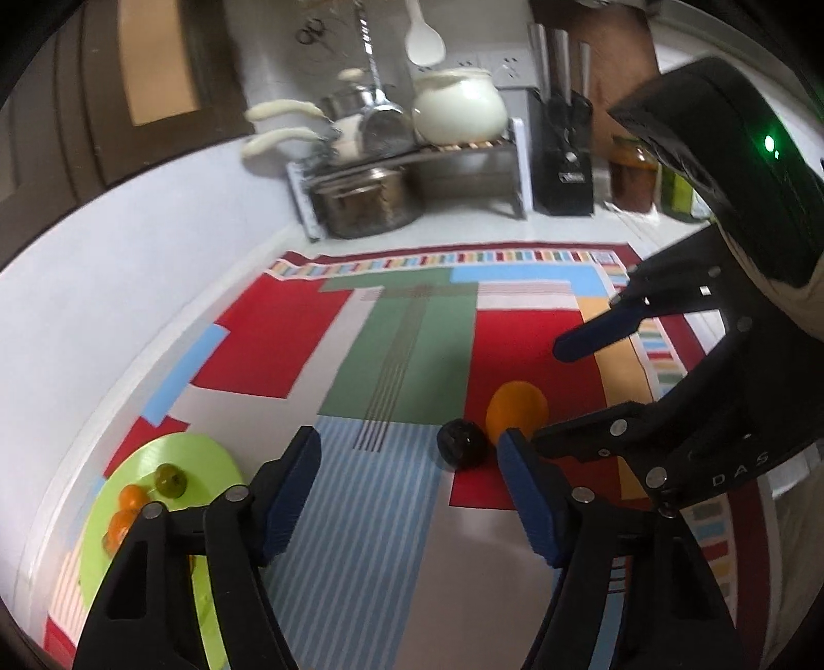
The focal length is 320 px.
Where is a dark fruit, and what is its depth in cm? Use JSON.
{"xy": [462, 440], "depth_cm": 16.3}
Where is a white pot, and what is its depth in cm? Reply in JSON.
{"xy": [459, 105], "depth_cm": 35.5}
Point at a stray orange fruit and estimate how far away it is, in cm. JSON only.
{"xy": [519, 403], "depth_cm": 15.8}
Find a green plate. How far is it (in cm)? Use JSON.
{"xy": [207, 464], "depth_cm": 18.8}
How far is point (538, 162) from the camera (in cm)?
43.7
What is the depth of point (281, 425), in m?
0.228
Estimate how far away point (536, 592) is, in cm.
10.9
